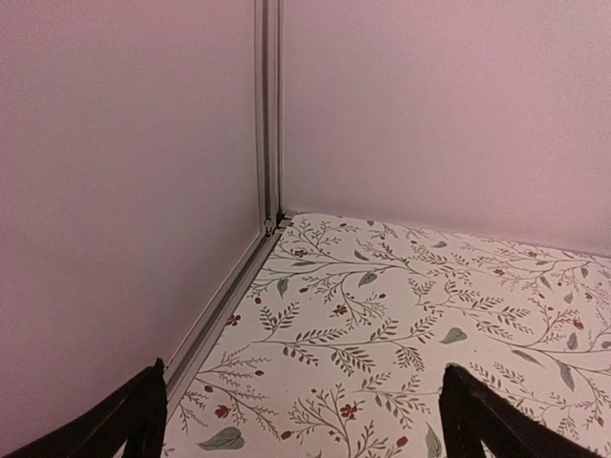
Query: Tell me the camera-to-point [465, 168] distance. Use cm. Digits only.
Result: 42.5
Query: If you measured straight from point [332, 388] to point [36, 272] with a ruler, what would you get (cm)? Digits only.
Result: 22.8
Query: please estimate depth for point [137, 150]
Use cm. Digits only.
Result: 22.7
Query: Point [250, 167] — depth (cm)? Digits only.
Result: 45.3
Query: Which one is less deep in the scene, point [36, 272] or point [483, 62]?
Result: point [36, 272]
